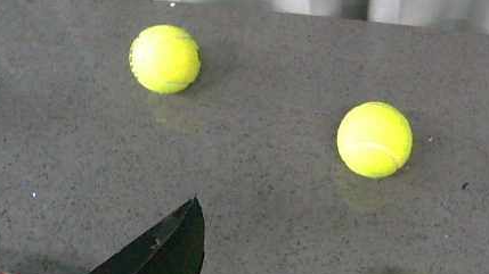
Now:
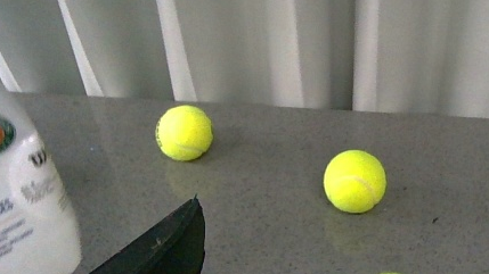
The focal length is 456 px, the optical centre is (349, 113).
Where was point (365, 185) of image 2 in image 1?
[387, 154]
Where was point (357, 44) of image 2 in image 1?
out of view
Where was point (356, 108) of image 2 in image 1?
[373, 18]
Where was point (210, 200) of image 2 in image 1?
[201, 149]
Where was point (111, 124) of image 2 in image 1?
[76, 33]
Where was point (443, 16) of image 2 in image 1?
out of view
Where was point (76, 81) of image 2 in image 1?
out of view
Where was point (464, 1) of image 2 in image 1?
out of view
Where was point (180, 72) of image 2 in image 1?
out of view
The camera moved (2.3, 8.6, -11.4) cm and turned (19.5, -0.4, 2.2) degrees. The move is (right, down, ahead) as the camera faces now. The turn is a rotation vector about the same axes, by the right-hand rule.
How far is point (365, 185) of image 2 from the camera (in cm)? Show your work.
Same point in image 1: (387, 154)
Lens distortion: small
With the camera's turn undone = (387, 154) rotated by (-19.5, 0.4, -2.2) degrees = (399, 320)
Disparity in y = 320 - 185 = 135 px
Pixels from centre = 320 - 113 = 207 px
Depth = (focal length * move down - pixels from centre * move ahead) / disparity = (456 * 8.6 - 207 * (-11.4)) / 135 = (3921.6 - (-2359.8)) / 135 = 6281.4 / 135 = 46.5 cm
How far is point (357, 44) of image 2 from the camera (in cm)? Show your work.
Same point in image 1: out of view, so can't triangulate
Estimated depth: about 65.0 cm
